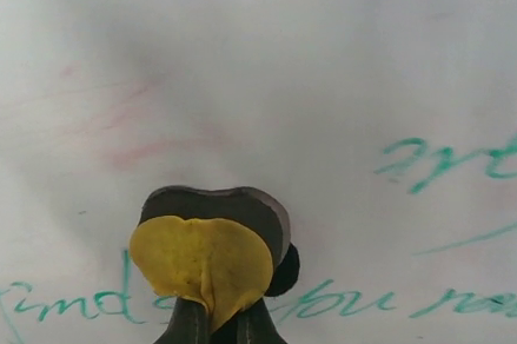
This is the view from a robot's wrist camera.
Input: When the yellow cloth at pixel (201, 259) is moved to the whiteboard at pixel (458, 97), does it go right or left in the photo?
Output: Right
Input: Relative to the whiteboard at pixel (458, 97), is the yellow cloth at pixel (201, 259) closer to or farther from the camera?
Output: Closer
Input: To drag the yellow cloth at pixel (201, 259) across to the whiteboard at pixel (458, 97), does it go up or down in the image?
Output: Up
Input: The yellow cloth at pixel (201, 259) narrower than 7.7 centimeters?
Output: Yes
